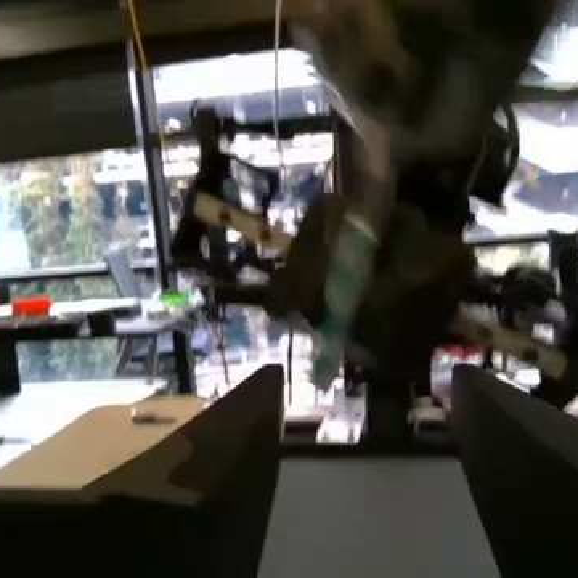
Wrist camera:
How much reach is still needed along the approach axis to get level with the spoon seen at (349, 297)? 83 millimeters
